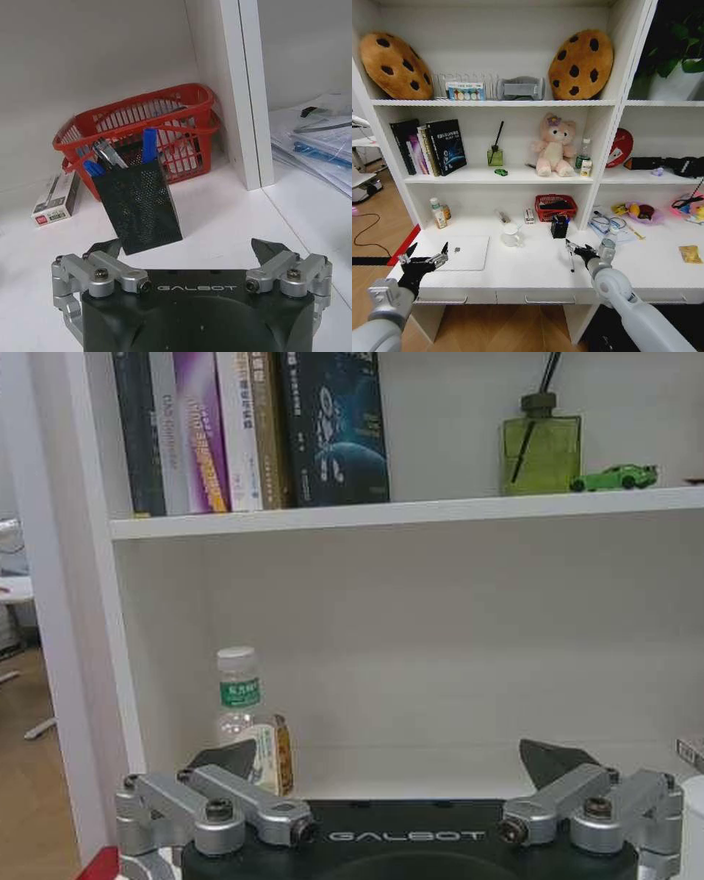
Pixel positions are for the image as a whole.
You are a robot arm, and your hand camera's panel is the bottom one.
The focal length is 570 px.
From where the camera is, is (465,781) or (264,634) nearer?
(465,781)

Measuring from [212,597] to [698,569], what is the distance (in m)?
0.613

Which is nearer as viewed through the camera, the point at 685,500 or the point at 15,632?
the point at 685,500

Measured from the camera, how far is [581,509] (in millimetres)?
472

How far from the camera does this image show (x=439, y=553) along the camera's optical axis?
0.712 m

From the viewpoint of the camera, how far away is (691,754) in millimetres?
663

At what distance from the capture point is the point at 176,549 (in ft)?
2.077

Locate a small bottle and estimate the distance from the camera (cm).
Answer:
[241,715], 55.8 cm

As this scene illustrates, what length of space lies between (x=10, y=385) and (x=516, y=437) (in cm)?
61.9

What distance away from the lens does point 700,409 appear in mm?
648

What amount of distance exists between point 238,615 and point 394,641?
0.684ft

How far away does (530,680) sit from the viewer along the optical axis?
0.733 meters

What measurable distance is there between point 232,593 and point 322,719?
8.18 inches

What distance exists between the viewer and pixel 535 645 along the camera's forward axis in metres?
0.724

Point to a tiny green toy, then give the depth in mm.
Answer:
(616, 477), 501 mm

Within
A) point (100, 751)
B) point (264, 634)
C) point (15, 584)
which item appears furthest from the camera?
point (15, 584)

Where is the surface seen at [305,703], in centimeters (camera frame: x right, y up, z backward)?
(-6.3, -12.0, -76.7)

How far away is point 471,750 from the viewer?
74.4 cm

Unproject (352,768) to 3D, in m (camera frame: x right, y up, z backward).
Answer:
(0.001, -0.193, -0.713)
